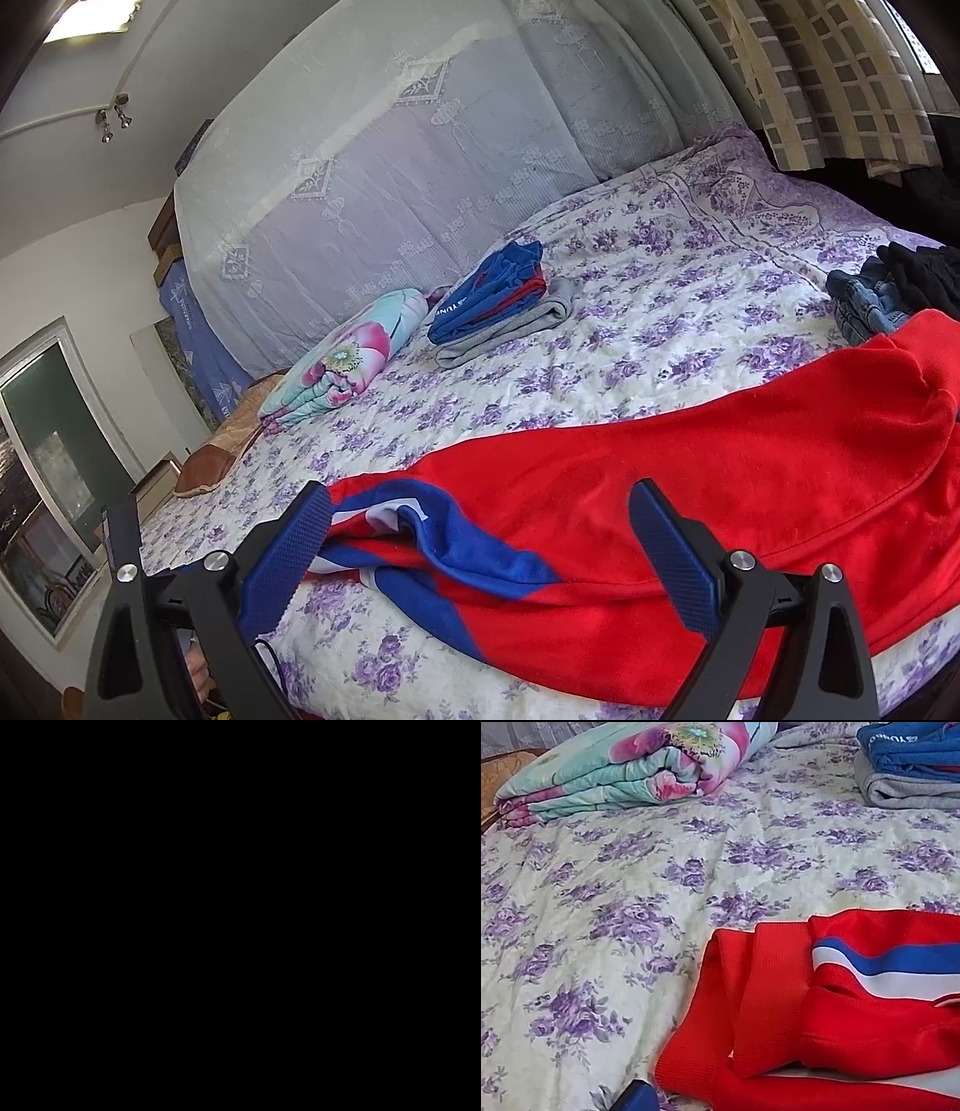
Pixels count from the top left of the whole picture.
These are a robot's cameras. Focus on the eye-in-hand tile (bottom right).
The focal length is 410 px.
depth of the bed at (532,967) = 26.8 centimetres
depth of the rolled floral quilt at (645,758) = 56.5 centimetres
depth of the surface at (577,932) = 30.5 centimetres
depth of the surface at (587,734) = 74.2 centimetres
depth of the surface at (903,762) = 44.8 centimetres
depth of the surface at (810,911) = 29.8 centimetres
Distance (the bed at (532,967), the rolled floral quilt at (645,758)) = 39.6 centimetres
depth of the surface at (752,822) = 46.4 centimetres
